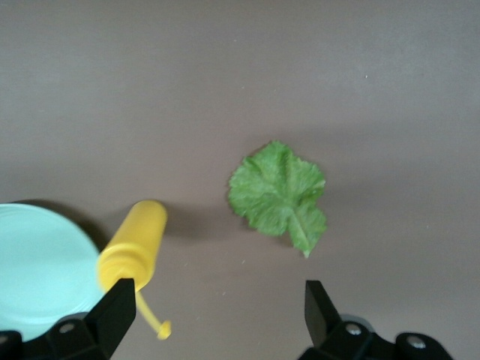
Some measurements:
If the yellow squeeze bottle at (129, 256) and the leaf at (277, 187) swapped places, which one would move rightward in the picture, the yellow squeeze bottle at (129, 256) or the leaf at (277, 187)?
the yellow squeeze bottle
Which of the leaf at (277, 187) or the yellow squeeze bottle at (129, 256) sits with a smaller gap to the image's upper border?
the leaf
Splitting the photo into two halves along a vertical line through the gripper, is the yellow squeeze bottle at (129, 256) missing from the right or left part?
right
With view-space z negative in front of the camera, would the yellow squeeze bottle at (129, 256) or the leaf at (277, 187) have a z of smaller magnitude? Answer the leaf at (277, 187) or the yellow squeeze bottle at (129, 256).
the yellow squeeze bottle
